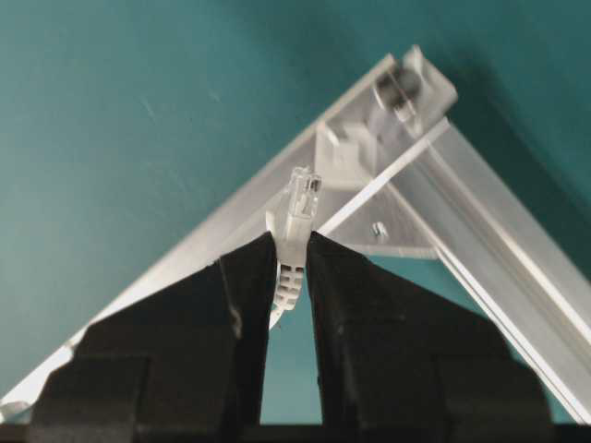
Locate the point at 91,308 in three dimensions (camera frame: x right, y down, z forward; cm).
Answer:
(-8.0, 3.1, 24.0)

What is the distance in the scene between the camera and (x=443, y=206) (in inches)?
7.99

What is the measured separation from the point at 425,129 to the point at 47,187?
14.9 centimetres

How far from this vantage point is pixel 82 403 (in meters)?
0.069

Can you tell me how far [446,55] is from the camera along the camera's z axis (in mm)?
228

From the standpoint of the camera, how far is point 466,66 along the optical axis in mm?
227

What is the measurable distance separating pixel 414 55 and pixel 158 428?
0.539ft

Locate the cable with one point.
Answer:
[294,242]

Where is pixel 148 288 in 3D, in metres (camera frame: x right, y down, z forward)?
(-0.050, 0.020, 0.211)

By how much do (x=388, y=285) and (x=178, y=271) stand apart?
11.7cm

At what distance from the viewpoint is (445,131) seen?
0.652ft

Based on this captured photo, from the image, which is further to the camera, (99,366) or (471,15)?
(471,15)

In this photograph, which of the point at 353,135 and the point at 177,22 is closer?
the point at 353,135

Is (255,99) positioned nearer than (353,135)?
No

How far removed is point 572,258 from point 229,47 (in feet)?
0.503

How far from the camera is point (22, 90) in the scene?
24.2 centimetres

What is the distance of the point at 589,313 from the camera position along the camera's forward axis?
0.195m

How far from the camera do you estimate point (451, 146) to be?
200 millimetres
